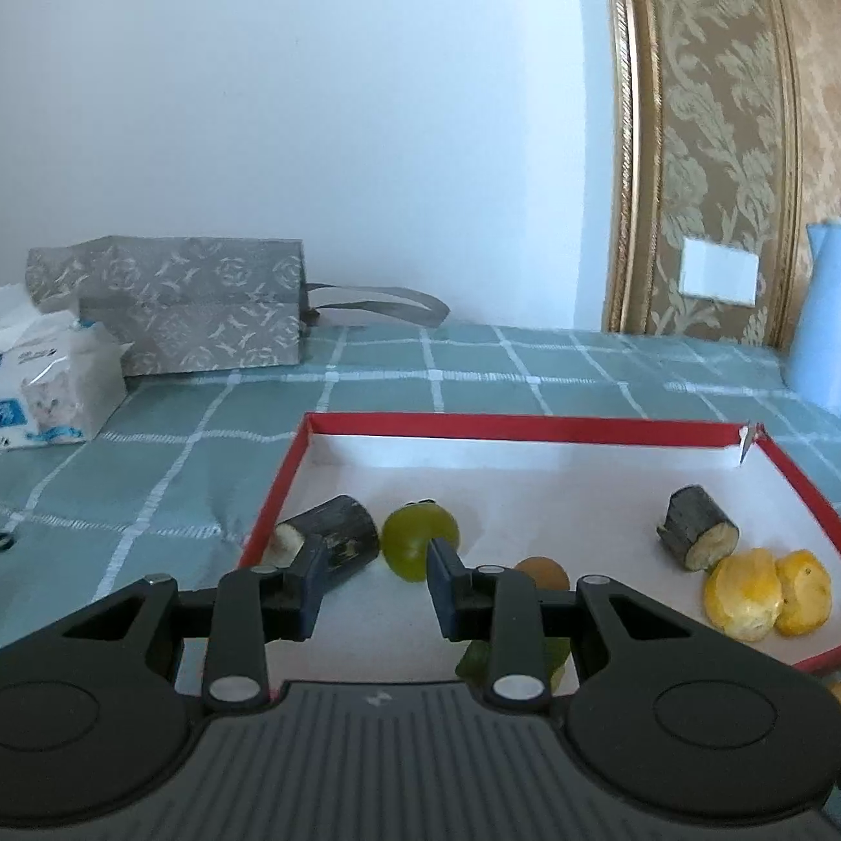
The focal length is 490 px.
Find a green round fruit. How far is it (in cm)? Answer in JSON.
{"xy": [409, 530], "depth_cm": 20.1}
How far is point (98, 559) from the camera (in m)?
0.22
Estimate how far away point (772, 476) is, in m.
0.25
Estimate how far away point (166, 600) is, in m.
0.08
